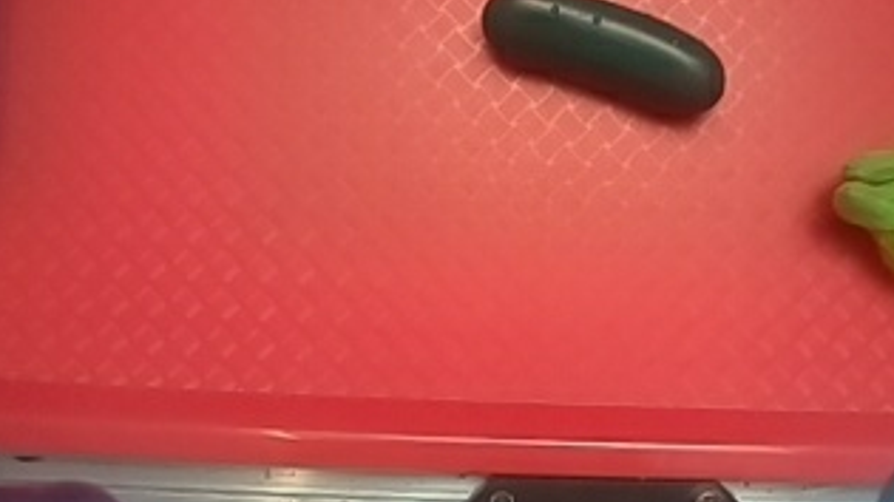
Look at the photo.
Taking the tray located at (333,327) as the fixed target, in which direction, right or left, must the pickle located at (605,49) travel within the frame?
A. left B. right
A
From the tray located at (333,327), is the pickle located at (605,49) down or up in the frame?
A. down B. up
B
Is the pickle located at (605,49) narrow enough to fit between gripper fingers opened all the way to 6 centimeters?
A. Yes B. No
A
